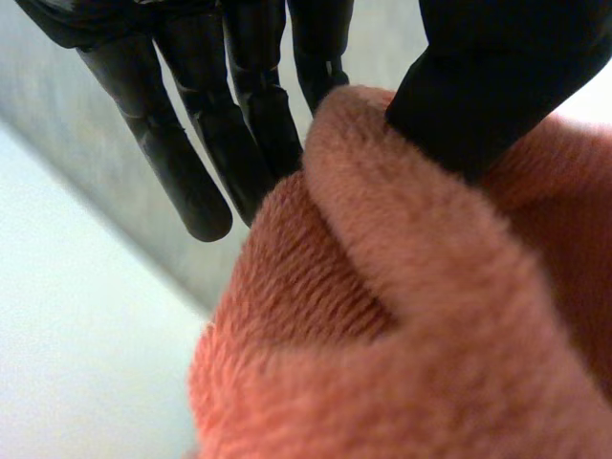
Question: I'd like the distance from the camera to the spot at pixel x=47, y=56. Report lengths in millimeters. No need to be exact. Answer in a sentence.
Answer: From where the picture was taken, the spot at pixel x=47, y=56 is about 490 mm away.

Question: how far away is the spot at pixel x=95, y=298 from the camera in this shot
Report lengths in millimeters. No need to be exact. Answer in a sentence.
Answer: The spot at pixel x=95, y=298 has a depth from the camera of 406 mm.

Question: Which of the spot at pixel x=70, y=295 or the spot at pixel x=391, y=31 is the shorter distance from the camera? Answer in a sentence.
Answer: The spot at pixel x=70, y=295 and the spot at pixel x=391, y=31 differ in depth, and the closer of them is the spot at pixel x=70, y=295.

